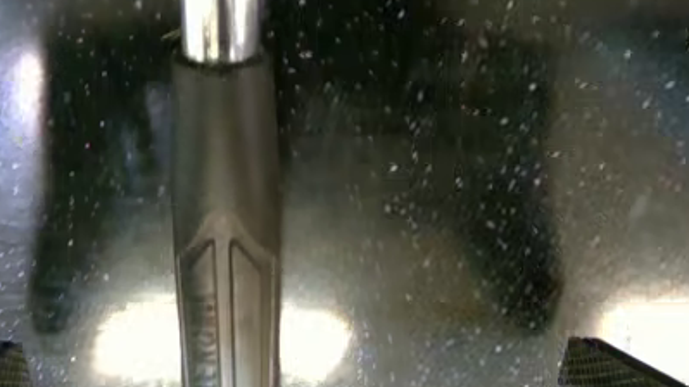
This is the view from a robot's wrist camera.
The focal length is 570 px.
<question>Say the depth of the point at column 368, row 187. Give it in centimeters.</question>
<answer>Roughly 9.2 cm.</answer>
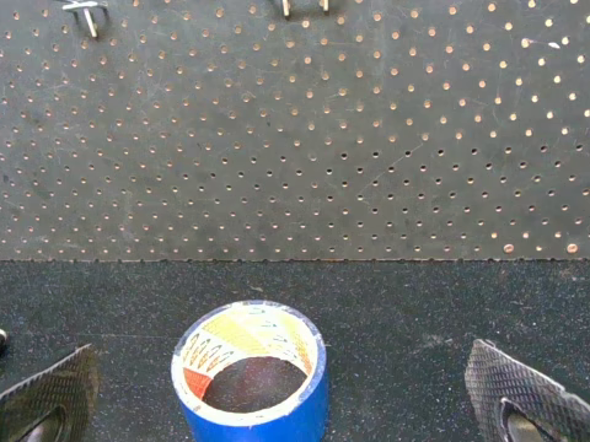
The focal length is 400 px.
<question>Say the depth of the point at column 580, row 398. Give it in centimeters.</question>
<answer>Roughly 6.9 cm.</answer>
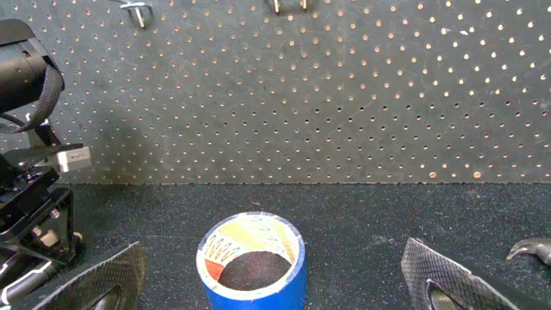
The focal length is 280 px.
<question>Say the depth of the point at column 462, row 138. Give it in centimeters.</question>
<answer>Roughly 33.2 cm.</answer>
